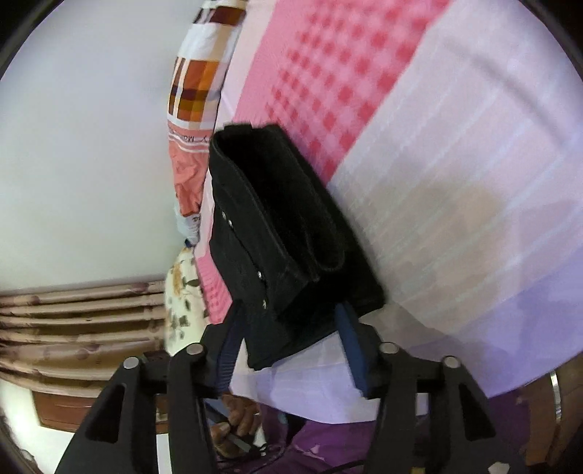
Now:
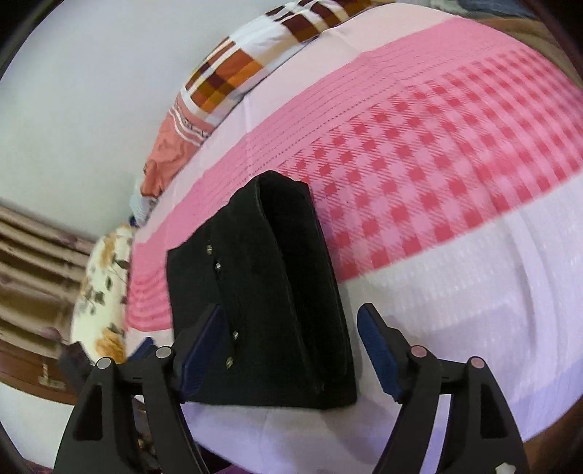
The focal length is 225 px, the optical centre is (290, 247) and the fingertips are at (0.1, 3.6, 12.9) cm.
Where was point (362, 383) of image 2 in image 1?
[384, 275]
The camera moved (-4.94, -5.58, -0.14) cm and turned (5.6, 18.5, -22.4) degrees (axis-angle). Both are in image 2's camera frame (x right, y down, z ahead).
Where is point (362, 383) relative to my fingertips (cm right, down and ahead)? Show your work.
In image 1: (384, 275)
Lens distortion: too large to triangulate
Depth by eye ≈ 13.3 cm
Right of the camera ≈ 5.1 cm
Down from the camera ≈ 9.7 cm
From the fingertips = (right, down, depth) - fingertips = (5.1, 9.7, 13.3) - (0.1, 3.6, 12.9) = (5.0, 6.1, 0.4) cm
Between the fingers? no
